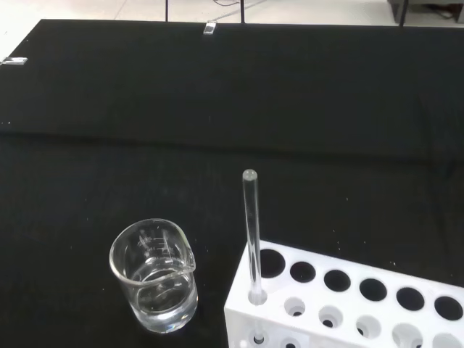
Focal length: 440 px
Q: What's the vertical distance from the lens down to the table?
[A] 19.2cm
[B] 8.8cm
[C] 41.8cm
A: C
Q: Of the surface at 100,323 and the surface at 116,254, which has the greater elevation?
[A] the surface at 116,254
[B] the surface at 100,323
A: A
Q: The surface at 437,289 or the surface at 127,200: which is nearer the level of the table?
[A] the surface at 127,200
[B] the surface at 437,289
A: A
